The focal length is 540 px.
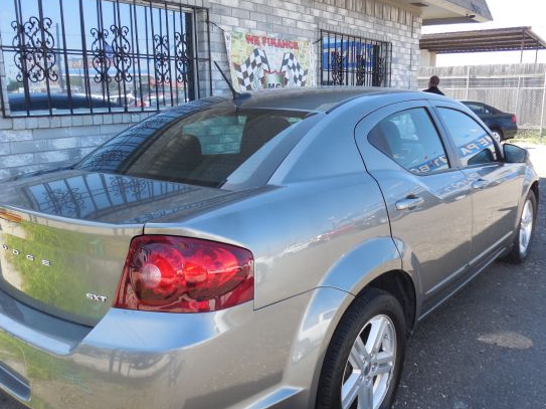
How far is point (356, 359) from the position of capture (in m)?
2.41

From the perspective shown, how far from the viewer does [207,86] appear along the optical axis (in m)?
6.62

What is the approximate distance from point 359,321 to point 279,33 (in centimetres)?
603

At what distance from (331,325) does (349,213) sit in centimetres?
50

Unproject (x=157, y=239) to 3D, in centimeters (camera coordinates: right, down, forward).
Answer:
(-39, 12, 181)

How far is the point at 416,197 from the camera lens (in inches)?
111

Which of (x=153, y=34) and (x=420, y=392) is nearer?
(x=420, y=392)

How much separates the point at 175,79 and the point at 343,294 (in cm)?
476

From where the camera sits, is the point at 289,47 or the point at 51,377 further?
the point at 289,47

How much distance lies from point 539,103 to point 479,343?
56.0 feet

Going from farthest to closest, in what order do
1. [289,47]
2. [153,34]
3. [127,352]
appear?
[289,47]
[153,34]
[127,352]

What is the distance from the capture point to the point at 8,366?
217cm

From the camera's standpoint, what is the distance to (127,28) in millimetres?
5751

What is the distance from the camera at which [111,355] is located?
1736mm

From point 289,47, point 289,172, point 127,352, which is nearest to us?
point 127,352

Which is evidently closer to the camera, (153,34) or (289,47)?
(153,34)

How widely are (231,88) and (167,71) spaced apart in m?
3.28

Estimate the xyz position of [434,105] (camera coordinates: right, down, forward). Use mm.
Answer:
(1074, -660, 3541)

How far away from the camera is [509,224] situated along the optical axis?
430cm

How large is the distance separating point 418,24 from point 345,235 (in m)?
9.99

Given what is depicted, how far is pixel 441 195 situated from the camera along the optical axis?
3081mm

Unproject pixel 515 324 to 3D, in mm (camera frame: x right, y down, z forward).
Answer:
(1734, 856, 3764)

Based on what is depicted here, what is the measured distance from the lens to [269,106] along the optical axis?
115 inches
